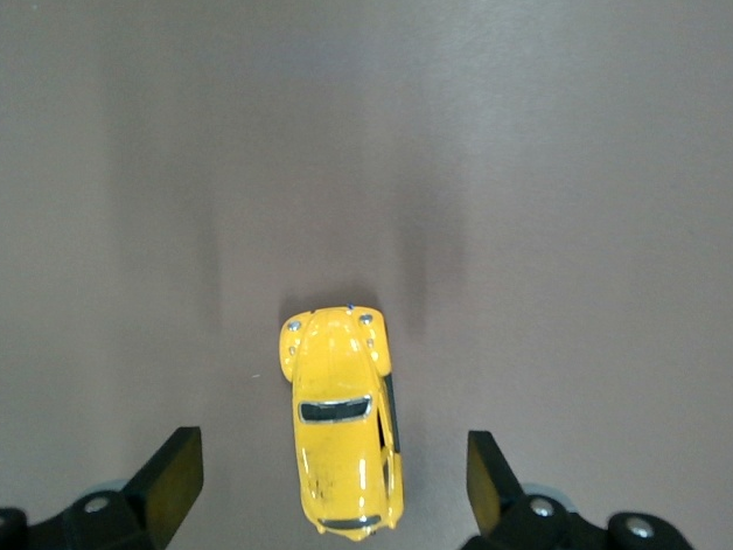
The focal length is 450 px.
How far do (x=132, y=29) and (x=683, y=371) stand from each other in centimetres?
29.3

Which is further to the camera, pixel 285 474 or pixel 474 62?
pixel 285 474

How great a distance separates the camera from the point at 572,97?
194 mm

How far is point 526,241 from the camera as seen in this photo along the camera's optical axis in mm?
200

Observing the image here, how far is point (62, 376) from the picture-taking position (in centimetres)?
21.8

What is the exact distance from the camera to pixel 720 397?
0.662ft

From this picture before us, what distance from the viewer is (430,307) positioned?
206 millimetres

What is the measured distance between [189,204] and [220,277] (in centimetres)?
3.6

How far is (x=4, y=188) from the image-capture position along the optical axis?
0.693 feet

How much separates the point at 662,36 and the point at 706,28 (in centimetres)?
1.8

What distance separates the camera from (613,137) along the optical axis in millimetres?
195

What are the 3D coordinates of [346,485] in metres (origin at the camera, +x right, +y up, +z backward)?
(-0.008, -0.083, -0.178)

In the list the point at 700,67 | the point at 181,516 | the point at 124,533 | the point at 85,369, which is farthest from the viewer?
the point at 85,369

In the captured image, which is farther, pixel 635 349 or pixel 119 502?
pixel 635 349

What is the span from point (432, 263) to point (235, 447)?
0.422 ft

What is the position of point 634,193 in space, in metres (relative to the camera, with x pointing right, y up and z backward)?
(0.118, 0.036, -0.196)

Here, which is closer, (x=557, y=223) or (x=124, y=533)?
(x=124, y=533)

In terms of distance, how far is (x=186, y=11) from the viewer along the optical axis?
20.0 centimetres

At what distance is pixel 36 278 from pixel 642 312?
0.925 feet

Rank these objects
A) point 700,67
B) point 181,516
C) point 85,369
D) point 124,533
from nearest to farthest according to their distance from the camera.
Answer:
point 124,533, point 181,516, point 700,67, point 85,369

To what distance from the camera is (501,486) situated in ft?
0.377

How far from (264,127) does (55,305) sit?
0.431ft

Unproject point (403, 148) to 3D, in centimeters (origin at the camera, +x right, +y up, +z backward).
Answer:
(1.6, 5.6, -20.0)
